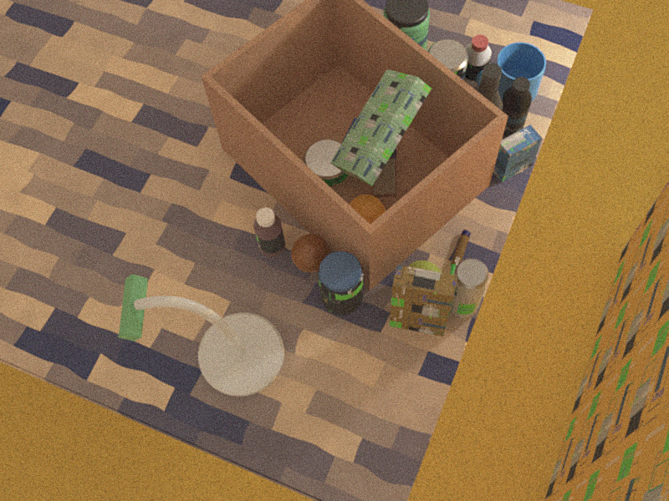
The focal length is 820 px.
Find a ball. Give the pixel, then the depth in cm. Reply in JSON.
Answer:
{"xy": [309, 252], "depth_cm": 136.6}

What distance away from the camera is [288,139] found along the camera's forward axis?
1.536m

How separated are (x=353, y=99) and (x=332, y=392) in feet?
1.891

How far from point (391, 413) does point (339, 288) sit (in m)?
0.221

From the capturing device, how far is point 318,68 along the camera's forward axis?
5.116 feet

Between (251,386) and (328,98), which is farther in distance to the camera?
(328,98)

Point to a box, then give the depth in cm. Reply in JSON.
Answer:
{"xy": [421, 300], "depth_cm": 123.9}

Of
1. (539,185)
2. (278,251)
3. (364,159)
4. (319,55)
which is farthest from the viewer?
(539,185)

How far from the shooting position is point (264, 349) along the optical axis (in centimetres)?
134.4

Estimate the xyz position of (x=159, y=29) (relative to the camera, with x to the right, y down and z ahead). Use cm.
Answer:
(-35.7, -45.1, 166.4)

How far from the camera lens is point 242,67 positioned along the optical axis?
1.381 meters

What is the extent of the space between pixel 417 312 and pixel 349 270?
12.7cm

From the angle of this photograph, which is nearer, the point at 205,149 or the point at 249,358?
the point at 249,358

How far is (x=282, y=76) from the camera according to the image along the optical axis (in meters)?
1.490

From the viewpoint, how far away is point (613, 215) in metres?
2.456

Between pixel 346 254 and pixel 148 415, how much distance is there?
1.358ft

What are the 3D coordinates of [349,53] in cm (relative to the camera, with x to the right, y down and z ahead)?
(2.8, -37.2, 154.1)

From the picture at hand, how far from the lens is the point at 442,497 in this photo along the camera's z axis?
83.66 inches

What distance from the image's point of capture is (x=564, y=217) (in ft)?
8.070
